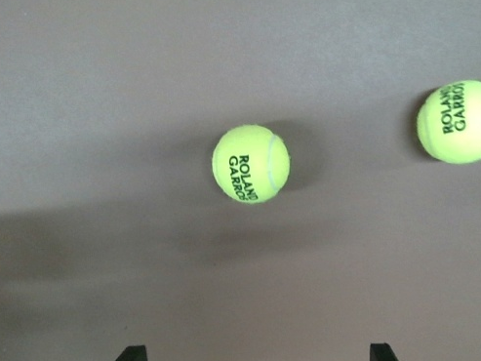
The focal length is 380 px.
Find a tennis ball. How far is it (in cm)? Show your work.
Pixel: (462, 120)
Edge pixels: (452, 84), (474, 161)
Size in the image = sqrt((474 - 452)^2 + (161 - 84)^2) = 80 px
True size: about 6.4 cm
Distance from the camera = focal length * true size / size in the image = 380 * 6.4 / 80 = 30.4 cm
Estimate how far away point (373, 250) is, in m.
0.388
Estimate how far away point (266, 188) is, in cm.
31.5
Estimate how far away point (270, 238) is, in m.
0.389
